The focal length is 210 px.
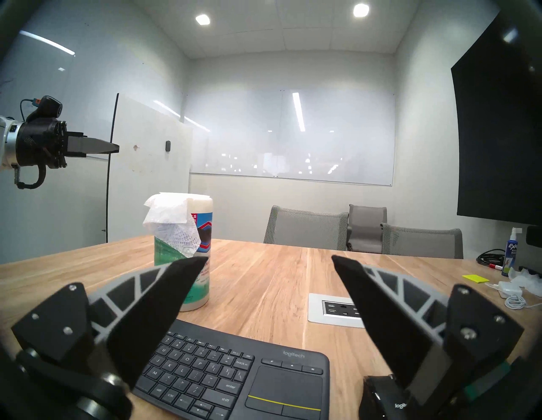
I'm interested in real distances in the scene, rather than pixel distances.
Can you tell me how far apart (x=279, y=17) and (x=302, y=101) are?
3.381ft

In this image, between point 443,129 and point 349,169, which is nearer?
point 443,129

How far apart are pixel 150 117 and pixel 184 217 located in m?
2.244

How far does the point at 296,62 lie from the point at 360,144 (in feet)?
4.681

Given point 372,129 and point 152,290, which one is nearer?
point 152,290

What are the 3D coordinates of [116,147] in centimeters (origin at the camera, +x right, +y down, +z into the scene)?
(-25.8, -9.8, 32.1)

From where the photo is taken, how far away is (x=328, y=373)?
219 millimetres

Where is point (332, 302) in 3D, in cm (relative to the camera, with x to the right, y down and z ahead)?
(14.2, 21.7, 43.4)

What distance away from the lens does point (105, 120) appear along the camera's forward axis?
5.851 feet

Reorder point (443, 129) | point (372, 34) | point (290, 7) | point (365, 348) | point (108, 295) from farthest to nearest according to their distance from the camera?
point (372, 34)
point (290, 7)
point (443, 129)
point (365, 348)
point (108, 295)

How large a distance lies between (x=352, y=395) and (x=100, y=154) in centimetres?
245.0

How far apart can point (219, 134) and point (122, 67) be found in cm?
143.3

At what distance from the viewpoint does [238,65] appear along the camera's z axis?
112.23 inches

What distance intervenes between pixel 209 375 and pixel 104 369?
0.217 m

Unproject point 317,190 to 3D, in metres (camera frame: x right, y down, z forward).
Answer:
(0.639, -0.185, 2.633)

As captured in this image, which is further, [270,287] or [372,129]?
[372,129]

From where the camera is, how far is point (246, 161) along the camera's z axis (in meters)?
2.836

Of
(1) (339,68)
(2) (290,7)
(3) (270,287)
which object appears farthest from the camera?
(1) (339,68)

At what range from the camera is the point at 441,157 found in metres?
1.414

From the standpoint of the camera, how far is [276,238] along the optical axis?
3.970 ft

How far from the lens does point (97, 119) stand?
1.688 meters

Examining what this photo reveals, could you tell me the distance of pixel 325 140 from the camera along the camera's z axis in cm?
260.6

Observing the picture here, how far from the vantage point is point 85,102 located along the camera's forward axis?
5.004 feet
